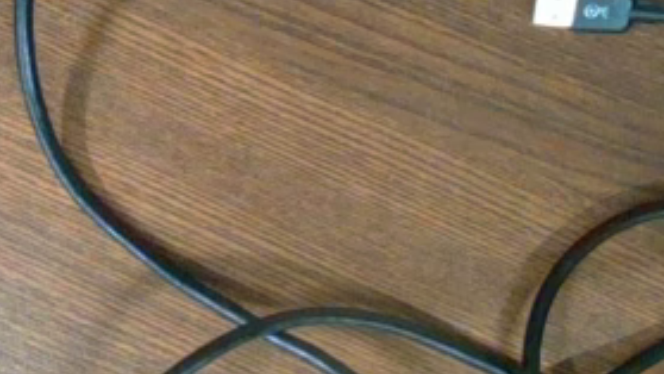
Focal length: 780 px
1. How much distance separates the camera from point <29, 8>? Answer in a sentence.
Point <29, 8> appears at a camera distance of 0.244 m.
2. How far away does point <484, 344> sit from the point where this was shot? Answer in a sentence.
In camera coordinates, point <484, 344> has a depth of 0.253 m.
3. Estimate the camera's range to point <39, 96>. Answer in a sentence.
Point <39, 96> appears at a camera distance of 0.246 m.
4. Compute the depth of point <210, 203> in camera coordinates. Answer in a sentence.
From where the picture was taken, point <210, 203> is about 0.252 m away.
5. What's the range from the camera to point <141, 36>? Answer in a sentence.
From the viewpoint of this photo, point <141, 36> is 0.255 m away.
6. Give me the range from the camera to point <122, 284>. Answer in a sentence.
Point <122, 284> appears at a camera distance of 0.249 m.
